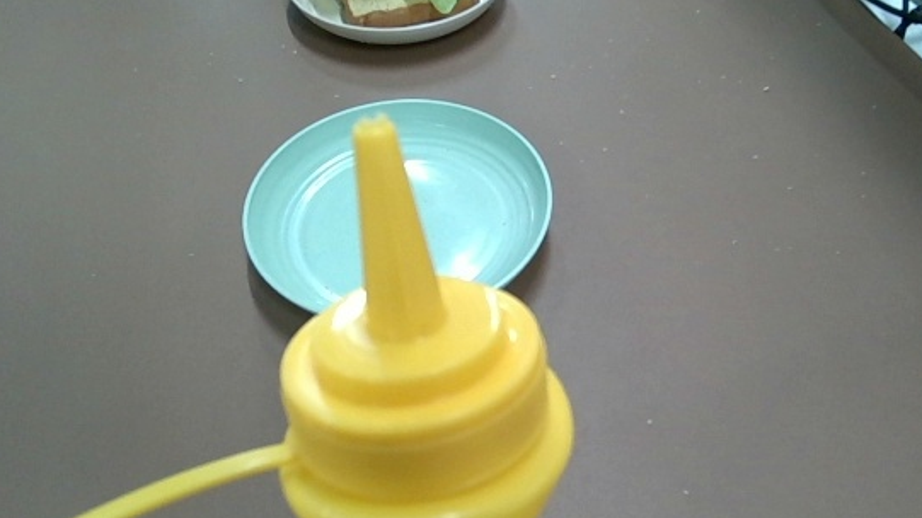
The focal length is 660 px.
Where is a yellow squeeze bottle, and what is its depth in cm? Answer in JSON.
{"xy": [432, 433], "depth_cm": 9.1}
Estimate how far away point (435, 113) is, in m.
0.479
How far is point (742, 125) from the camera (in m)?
0.507
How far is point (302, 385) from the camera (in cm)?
9.7
